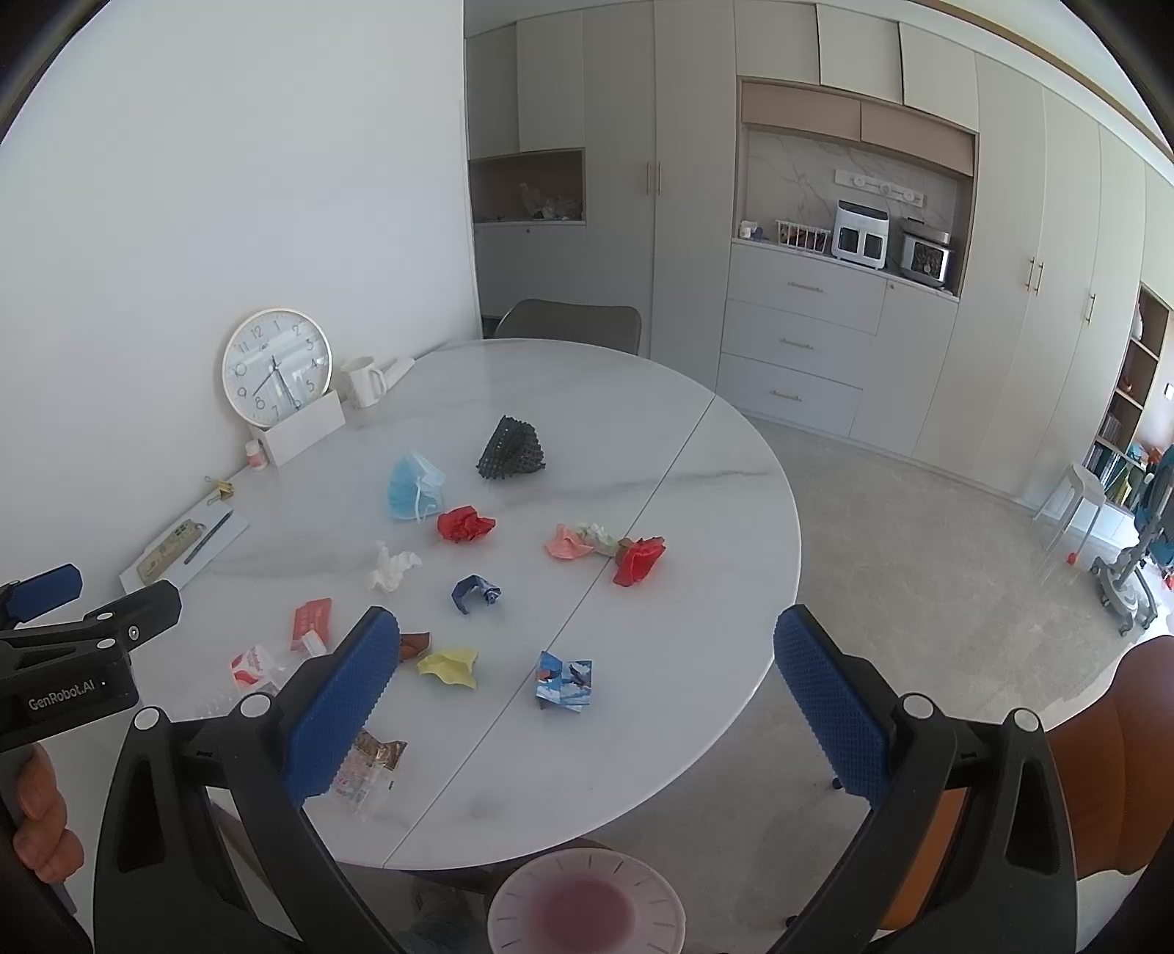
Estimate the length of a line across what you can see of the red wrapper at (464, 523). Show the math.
Actual size: about 6.6 cm
Edges: (439, 532), (485, 517)
Size in pixels = sqrt((485 - 439)^2 + (532 - 517)^2) = 48 px
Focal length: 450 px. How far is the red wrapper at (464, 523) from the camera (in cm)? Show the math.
Distance = focal length * actual size / size in pixels = 450 * 6.6 / 48 = 61.9 cm
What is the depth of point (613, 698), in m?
0.418
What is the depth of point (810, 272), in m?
1.683
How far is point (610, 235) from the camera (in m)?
1.978
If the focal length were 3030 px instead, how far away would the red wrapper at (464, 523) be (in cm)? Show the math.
Distance = focal length * actual size / size in pixels = 3030 * 6.6 / 48 = 416.6 cm
